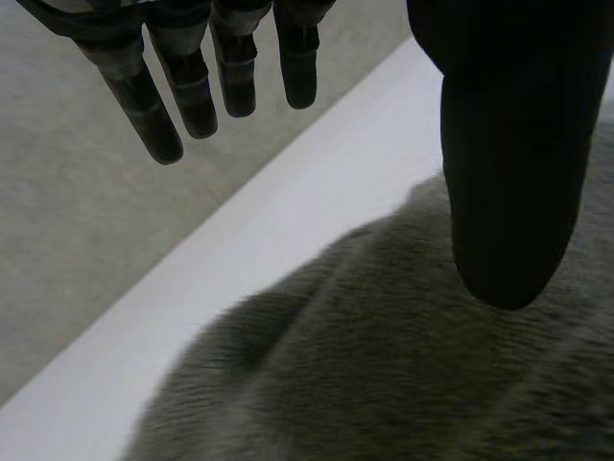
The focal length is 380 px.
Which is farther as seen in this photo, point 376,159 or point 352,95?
point 352,95

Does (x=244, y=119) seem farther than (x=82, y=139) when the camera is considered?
Yes

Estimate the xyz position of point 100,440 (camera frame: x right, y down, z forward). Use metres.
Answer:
(-0.195, 0.194, 0.351)

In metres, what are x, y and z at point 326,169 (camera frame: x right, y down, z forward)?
(0.027, -0.091, 0.534)

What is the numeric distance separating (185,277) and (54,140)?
0.292 metres

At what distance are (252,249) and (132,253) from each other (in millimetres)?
285

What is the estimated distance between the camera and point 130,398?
375 millimetres

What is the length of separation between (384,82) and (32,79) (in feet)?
1.901

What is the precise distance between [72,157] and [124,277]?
0.209m

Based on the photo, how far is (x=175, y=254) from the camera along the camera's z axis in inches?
25.54

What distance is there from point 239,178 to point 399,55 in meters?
0.446

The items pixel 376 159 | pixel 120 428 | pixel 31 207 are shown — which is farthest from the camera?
pixel 31 207

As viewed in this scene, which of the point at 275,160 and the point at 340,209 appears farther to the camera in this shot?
the point at 275,160

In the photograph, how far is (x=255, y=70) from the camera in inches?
28.28

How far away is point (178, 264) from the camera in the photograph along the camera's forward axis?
0.599 meters

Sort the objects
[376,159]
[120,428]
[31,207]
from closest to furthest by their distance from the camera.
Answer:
[120,428] < [376,159] < [31,207]

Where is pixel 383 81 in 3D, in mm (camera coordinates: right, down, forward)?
(147, -298, 733)

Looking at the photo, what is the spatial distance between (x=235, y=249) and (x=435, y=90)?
1.172ft

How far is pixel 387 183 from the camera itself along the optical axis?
0.396 m

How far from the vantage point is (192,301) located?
46.5 cm

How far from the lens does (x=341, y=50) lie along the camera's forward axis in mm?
813

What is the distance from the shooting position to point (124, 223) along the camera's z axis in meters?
0.630

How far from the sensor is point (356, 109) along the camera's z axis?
0.683 m
